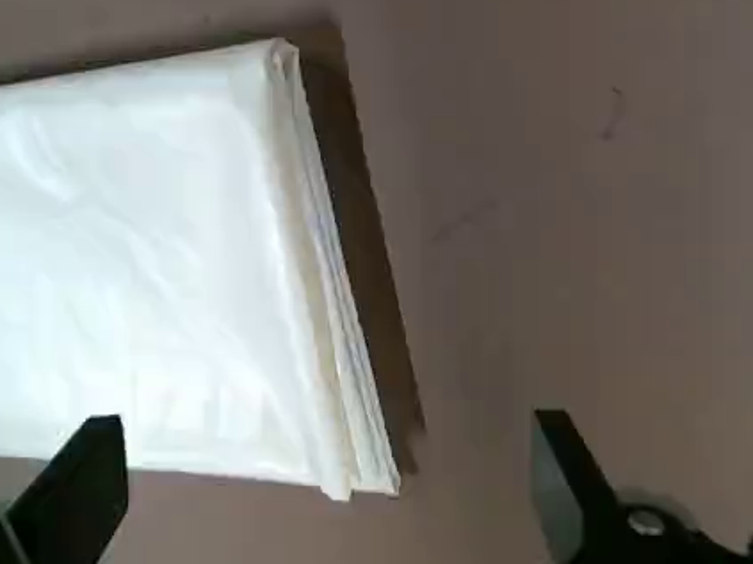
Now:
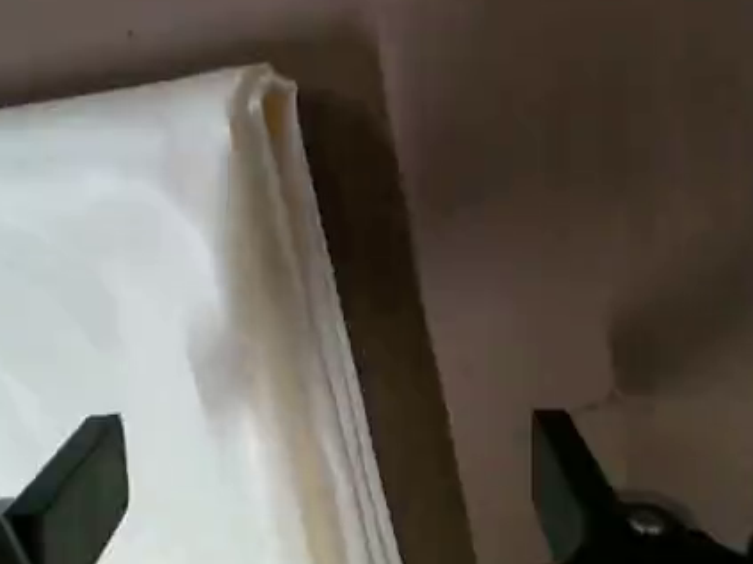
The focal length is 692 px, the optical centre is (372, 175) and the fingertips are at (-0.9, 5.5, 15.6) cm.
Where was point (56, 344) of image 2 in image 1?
[161, 206]
